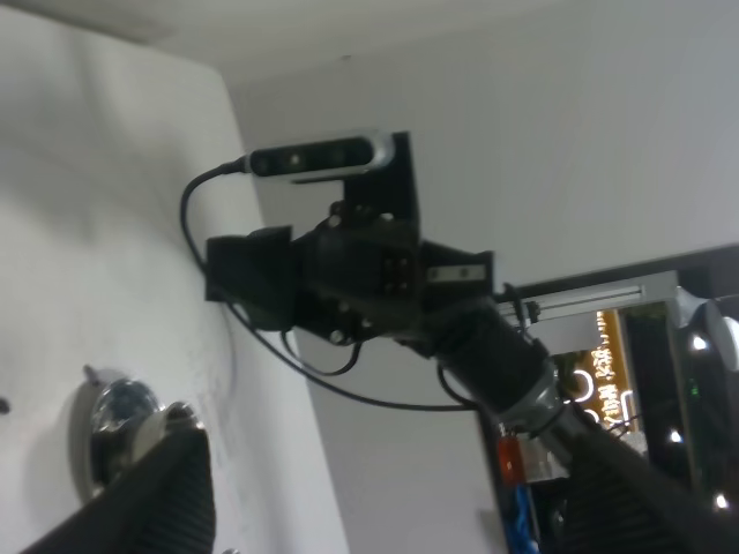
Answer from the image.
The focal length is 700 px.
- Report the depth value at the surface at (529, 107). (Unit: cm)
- About 69.9 cm.
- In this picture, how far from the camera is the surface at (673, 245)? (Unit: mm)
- About 721 mm.
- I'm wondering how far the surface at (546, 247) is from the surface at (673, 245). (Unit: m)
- About 0.126 m.
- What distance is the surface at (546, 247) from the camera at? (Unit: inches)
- About 28.8 in.
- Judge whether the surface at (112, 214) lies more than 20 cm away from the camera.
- Yep.
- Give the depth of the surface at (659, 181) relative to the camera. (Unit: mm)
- About 707 mm.
